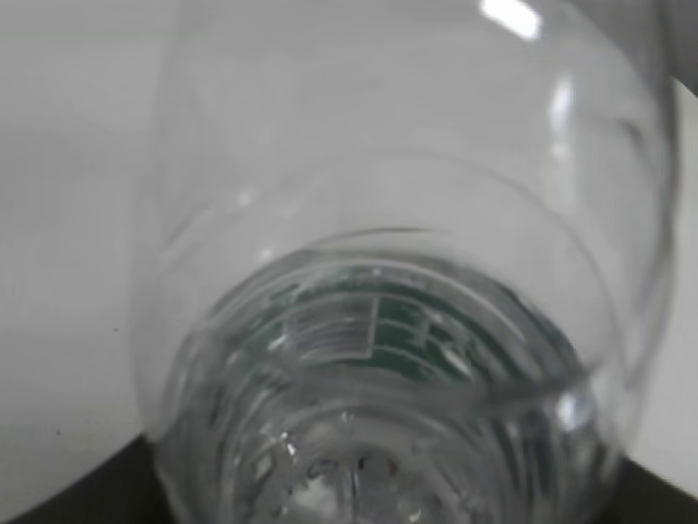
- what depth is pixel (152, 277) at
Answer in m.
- Estimated at 0.220 meters.
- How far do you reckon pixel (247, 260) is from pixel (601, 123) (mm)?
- Just about 240 millimeters.
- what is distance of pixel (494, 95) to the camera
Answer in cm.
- 34.8 centimeters from the camera.
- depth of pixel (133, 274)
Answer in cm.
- The camera is 22.5 centimeters from pixel (133, 274).
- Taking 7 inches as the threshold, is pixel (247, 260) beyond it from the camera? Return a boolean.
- true
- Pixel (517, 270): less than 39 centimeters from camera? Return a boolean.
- true
